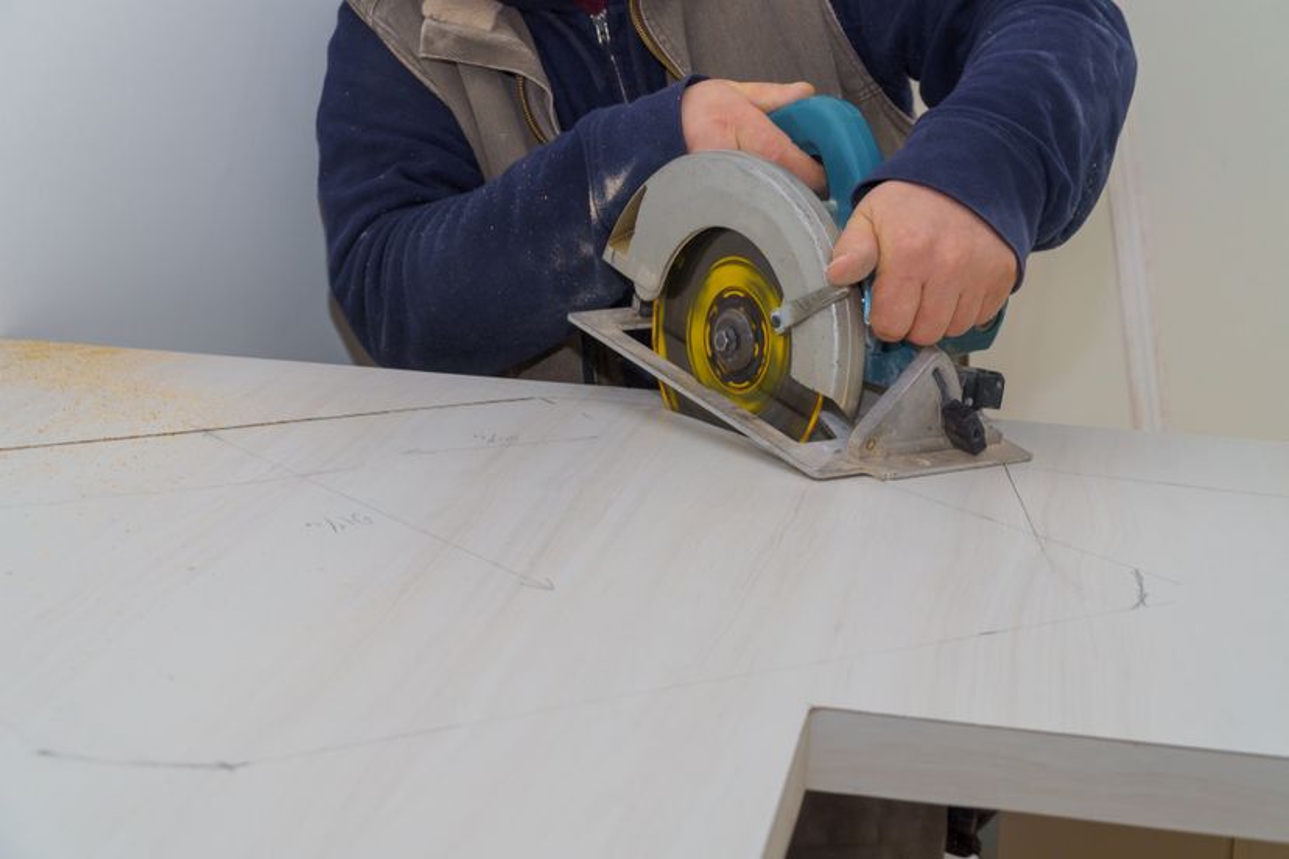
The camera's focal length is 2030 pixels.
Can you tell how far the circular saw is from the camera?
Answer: 1.21 m
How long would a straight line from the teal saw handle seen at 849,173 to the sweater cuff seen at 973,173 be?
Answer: 0.08 m
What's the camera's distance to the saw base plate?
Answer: 1.20 m
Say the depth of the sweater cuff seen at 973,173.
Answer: 1.24 m
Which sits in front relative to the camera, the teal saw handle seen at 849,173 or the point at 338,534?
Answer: the point at 338,534
